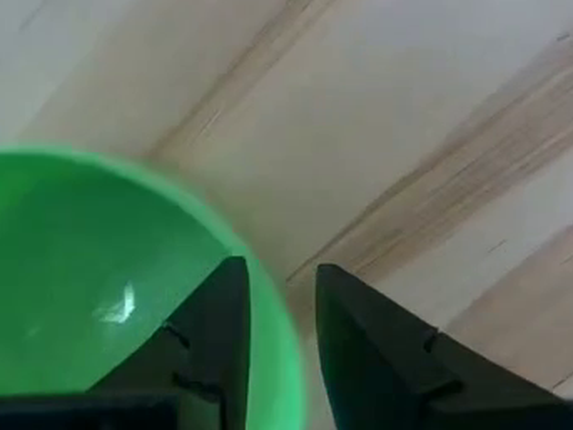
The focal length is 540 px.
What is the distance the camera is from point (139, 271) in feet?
0.525

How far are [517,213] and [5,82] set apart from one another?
0.490ft

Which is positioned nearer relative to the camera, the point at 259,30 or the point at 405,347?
the point at 405,347

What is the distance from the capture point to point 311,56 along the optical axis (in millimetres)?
144

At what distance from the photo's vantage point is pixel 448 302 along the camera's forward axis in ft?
0.552

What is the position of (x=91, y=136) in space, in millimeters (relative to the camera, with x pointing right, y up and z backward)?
(-56, 22, -150)

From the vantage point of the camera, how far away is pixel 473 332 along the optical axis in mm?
172

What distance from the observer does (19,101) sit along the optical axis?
146mm

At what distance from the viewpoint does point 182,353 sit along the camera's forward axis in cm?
6.7

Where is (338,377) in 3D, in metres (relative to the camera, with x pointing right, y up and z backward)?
(0.008, -0.025, -0.087)

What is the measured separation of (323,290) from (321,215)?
0.217 ft

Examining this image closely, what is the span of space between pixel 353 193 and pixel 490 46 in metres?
0.052

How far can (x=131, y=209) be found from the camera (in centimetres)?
15.3

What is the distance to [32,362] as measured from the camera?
6.56 inches

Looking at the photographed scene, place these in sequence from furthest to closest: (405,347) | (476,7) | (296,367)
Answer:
1. (296,367)
2. (476,7)
3. (405,347)

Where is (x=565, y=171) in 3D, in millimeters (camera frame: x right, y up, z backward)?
(76, 12, -155)

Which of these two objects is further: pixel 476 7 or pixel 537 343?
pixel 537 343

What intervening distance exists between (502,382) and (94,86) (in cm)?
12.5

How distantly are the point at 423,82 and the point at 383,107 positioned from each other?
0.012m

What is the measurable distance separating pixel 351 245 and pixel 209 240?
0.136 feet

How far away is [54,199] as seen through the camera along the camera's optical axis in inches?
5.91

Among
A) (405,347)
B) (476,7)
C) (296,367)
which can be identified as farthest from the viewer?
(296,367)

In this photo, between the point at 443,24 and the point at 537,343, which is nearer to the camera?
the point at 443,24
